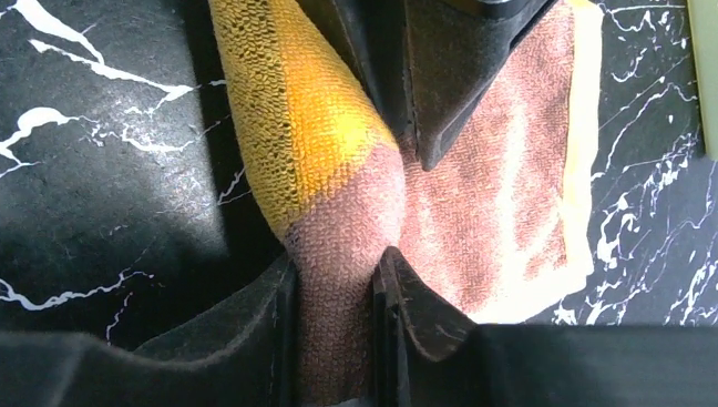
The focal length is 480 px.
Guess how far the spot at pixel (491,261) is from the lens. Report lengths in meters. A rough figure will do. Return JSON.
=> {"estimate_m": 0.18}
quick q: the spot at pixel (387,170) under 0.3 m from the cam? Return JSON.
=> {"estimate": true}
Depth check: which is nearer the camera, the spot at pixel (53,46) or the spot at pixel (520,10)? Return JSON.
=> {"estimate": "spot at pixel (520,10)"}
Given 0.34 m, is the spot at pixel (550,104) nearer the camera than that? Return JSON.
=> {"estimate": true}
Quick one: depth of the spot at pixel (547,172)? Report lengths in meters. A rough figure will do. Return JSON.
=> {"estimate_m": 0.19}
